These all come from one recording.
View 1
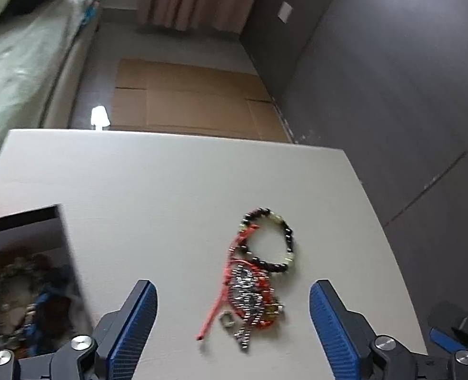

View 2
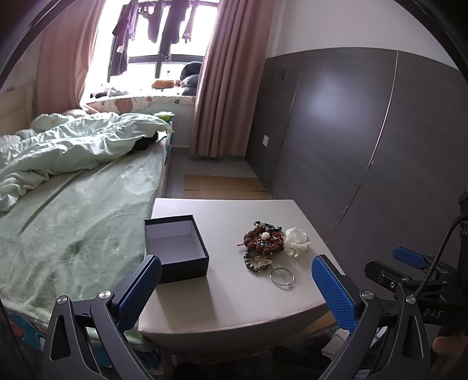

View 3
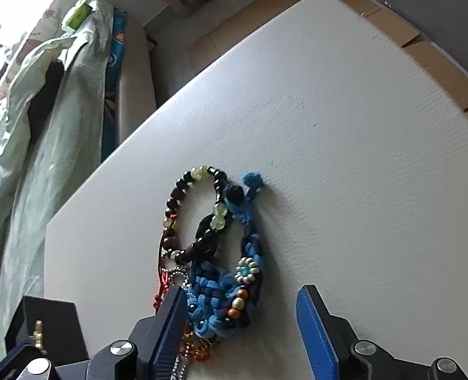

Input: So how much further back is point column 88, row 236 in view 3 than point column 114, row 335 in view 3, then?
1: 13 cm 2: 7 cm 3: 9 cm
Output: 2
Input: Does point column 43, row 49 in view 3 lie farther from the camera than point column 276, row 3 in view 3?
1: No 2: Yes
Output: 1
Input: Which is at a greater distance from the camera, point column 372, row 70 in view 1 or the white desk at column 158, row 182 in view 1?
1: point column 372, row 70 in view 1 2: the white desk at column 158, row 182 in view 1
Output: 1
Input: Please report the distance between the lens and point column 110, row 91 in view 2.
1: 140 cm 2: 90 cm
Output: 1
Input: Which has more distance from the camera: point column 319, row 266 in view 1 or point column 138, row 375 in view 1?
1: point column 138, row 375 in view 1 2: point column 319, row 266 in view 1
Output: 2
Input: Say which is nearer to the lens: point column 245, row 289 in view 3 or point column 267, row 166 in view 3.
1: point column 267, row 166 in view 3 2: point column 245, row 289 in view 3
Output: 2
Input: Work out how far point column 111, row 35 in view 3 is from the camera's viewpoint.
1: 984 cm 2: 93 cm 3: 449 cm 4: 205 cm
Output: 2
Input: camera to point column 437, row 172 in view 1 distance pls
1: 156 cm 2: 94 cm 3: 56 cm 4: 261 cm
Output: 3
